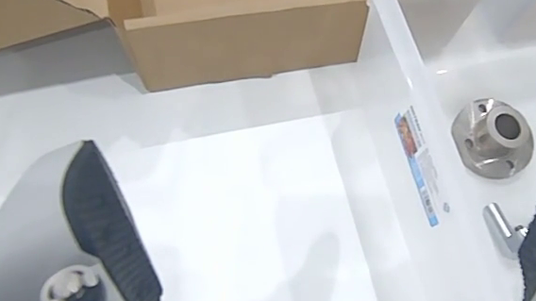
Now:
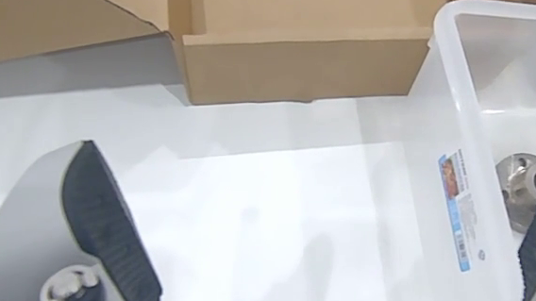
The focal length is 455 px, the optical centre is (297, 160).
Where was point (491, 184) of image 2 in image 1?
[443, 135]
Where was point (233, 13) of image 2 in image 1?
out of view
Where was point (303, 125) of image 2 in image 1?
[263, 101]
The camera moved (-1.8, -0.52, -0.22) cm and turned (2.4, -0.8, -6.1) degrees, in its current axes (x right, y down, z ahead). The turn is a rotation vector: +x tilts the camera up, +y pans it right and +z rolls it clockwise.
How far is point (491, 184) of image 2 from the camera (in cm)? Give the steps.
Same point in image 1: (443, 135)
Lens distortion: small
Without the rotation = (443, 135) rotated by (-2.4, 0.8, 6.1) degrees = (451, 170)
Shift in x = 451 - 491 = -40 px
Pixels from centre = 451 - 297 = 154 px
Depth = (focal length · move right - pixels from centre · move ahead) / shift = (455 · (-1.8) - 154 · (-0.22)) / (-40) = (-819 - (-33.88)) / (-40) = -785.12 / (-40) = 19.6 cm
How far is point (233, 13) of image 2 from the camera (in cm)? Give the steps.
Same point in image 1: out of view, so can't triangulate
Depth ≈ 31.6 cm
